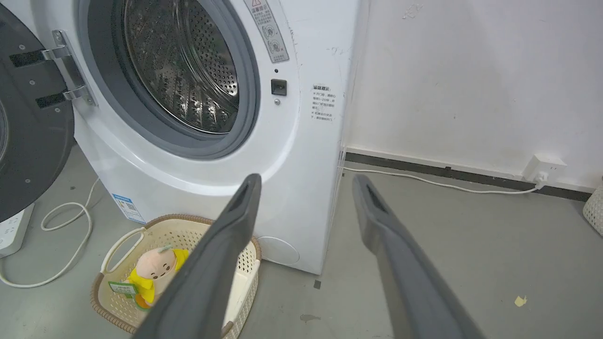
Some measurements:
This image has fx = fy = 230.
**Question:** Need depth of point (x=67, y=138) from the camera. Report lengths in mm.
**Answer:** 440mm.

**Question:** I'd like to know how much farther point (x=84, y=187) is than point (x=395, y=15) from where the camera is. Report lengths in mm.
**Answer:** 206mm.

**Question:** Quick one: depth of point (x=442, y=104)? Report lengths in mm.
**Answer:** 747mm.

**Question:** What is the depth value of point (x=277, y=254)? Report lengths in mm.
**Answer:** 561mm.

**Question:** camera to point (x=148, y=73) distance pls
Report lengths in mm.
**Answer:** 487mm.

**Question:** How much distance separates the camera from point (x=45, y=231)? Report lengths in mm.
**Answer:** 694mm.

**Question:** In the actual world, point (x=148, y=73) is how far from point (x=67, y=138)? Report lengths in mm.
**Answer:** 204mm.

